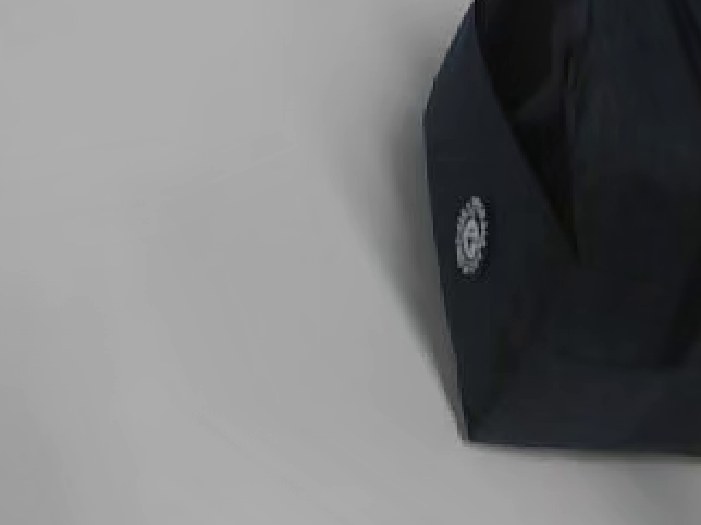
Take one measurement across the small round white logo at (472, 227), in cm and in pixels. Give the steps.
Real size: about 3.1 cm
Edge pixels: (472, 197), (472, 275)
Size in pixels = 275 - 197 = 78 px
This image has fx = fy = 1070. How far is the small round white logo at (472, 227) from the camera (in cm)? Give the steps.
Distance = focal length * real size / size in pixels = 1070 * 3.1 / 78 = 42.5 cm
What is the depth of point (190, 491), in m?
0.408
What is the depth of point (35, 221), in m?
0.489
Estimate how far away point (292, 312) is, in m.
0.459
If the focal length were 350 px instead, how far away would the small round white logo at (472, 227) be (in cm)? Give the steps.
Distance = focal length * real size / size in pixels = 350 * 3.1 / 78 = 13.9 cm
